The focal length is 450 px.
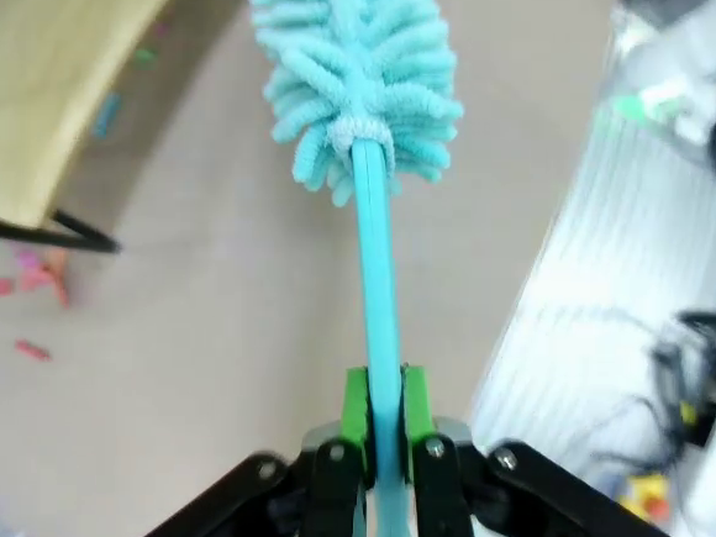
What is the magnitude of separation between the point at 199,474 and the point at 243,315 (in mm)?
176

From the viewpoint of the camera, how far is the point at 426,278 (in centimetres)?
43.9

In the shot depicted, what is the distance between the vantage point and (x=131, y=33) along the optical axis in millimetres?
253

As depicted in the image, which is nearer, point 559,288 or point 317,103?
point 317,103

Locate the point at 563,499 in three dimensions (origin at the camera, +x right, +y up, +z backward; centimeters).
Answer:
(4.5, -5.1, -8.2)

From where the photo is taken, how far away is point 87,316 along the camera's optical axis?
1.304 feet

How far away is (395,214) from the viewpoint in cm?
43.6

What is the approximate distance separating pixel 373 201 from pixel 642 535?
11.1cm

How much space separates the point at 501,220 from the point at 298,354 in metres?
0.247

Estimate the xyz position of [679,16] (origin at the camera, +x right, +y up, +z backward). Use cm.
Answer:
(165.9, 129.4, -161.0)

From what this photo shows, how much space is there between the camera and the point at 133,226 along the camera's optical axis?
0.406 m

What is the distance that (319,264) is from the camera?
42.7 cm

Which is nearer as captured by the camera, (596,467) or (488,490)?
(488,490)

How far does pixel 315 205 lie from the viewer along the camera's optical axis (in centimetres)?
42.8

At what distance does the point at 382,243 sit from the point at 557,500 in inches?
3.26

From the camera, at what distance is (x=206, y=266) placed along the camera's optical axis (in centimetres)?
41.4

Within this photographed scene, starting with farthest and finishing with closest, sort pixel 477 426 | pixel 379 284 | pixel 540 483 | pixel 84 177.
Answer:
pixel 477 426
pixel 84 177
pixel 379 284
pixel 540 483

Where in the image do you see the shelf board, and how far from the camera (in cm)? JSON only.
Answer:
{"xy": [57, 84], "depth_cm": 24.6}
